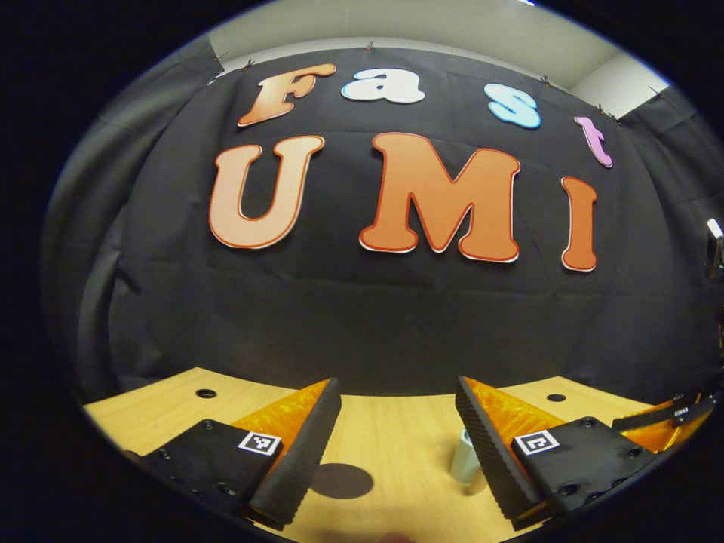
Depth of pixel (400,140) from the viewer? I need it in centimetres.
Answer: Looks like 50.4cm.
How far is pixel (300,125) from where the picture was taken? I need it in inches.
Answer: Pixel (300,125) sits about 20.3in away.
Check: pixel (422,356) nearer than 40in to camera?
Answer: yes
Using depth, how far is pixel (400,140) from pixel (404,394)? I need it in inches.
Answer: It's about 28.6in.
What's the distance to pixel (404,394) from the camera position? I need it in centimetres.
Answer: 54.6cm, roughly.
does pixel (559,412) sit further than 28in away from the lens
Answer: no
